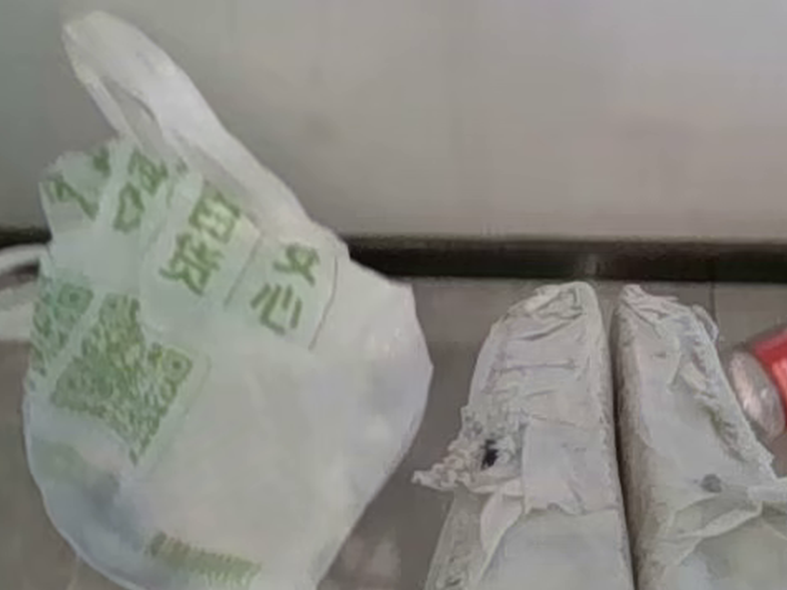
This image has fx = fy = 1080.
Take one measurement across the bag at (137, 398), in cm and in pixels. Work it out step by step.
True size ≈ 24.4 cm
Edge pixels: (58, 529), (274, 175)
Size in the image = √((274 - 58)² + (529 - 175)²) = 415 px
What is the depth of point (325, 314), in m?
0.55
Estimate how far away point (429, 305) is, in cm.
79.6
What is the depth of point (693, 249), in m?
0.77
